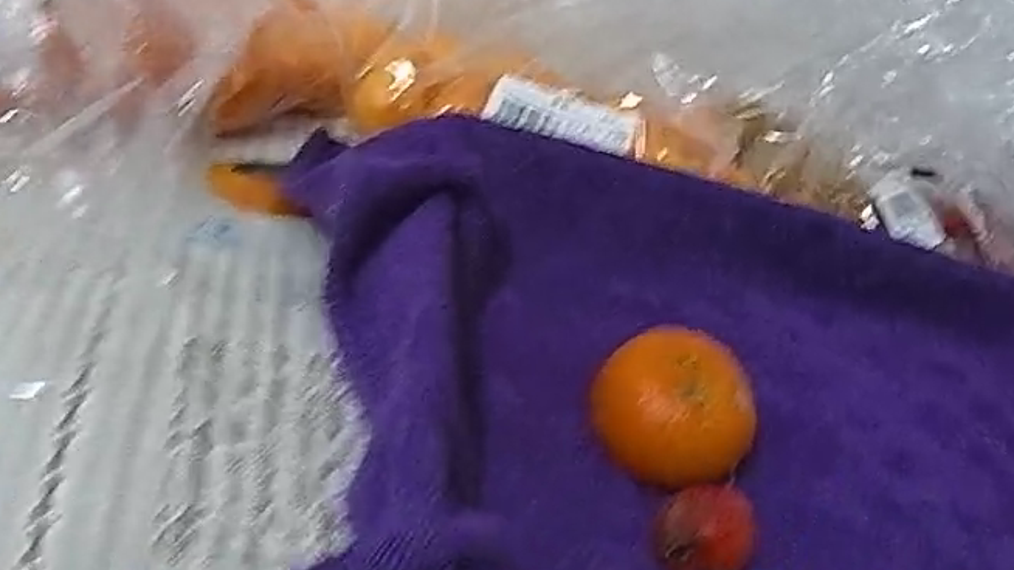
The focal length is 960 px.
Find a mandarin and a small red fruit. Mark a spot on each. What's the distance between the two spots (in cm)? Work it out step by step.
Mandarin: at (675, 406), depth: about 22.3 cm
Small red fruit: at (706, 530), depth: about 20.4 cm
Difference across the image: about 2.7 cm
Depth difference = 22.3 - 20.4 = 1.9 cm
Distance = sqrt(difference across the image^2 + depth difference^2) = sqrt(2.7^2 + 1.9^2) = 3.3 cm
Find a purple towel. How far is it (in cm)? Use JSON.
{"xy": [927, 403], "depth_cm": 31.5}
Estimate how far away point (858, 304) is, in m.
0.35
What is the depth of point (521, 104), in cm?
35.7
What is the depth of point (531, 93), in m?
0.36
